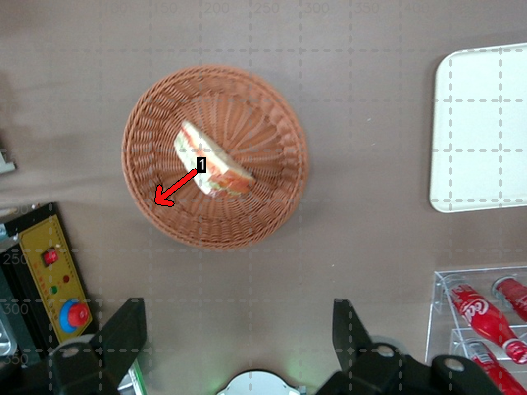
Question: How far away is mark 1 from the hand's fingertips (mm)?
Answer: 422

